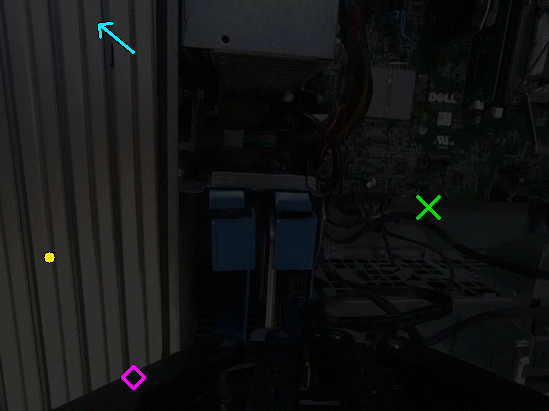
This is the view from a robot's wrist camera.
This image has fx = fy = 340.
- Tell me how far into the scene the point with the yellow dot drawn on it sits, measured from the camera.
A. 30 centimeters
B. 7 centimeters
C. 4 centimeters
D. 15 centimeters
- A
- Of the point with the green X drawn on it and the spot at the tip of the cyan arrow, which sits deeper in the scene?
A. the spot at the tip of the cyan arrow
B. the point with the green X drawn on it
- B
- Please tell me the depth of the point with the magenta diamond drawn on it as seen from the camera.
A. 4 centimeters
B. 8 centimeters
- B
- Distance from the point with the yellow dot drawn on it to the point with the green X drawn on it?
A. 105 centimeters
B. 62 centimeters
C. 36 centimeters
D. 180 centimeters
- C
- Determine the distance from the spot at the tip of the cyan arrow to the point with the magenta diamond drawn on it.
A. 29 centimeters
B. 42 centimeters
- A
